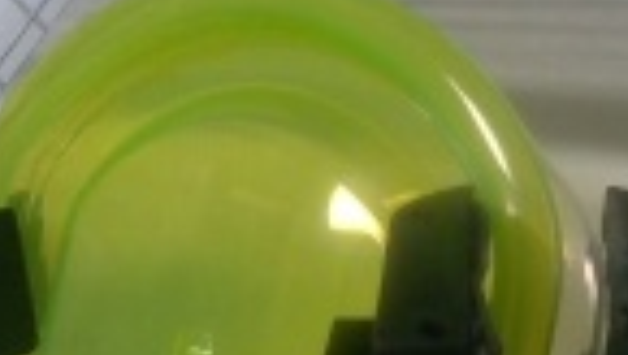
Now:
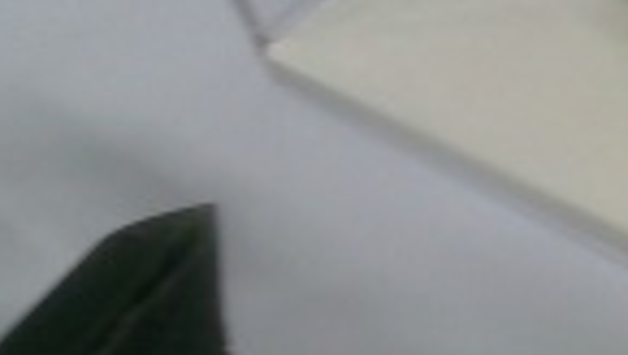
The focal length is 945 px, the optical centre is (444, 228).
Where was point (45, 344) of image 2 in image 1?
on the gripper
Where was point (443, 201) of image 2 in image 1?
out of view
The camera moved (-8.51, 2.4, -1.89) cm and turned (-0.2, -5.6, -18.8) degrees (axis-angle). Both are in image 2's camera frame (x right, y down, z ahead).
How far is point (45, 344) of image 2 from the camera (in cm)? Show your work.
Match in image 1: it moves with the camera, so can't triangulate
Depth ≈ 7.0 cm
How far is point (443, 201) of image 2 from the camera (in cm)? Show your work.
Match in image 1: out of view, so can't triangulate
Depth ≈ 26.4 cm
